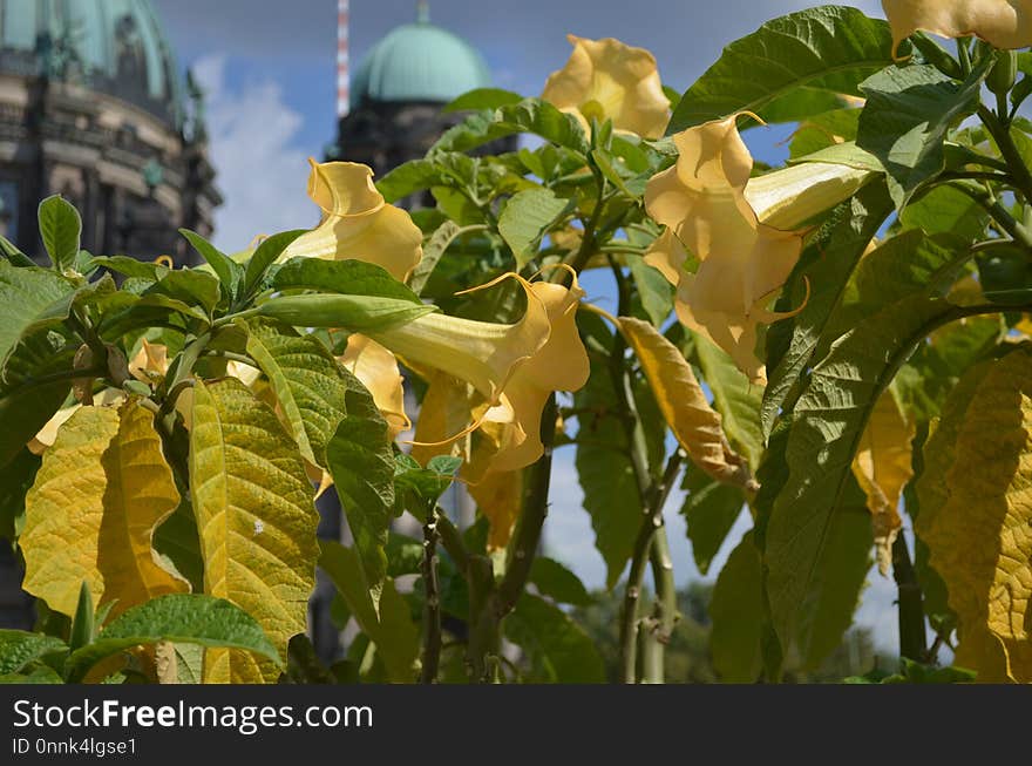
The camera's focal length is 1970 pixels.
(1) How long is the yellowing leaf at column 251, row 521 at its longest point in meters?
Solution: 0.20 m
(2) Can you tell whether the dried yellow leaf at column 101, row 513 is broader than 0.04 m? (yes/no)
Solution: Yes
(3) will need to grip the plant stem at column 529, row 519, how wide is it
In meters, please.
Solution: 0.02 m
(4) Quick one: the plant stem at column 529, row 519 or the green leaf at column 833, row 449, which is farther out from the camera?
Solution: The plant stem
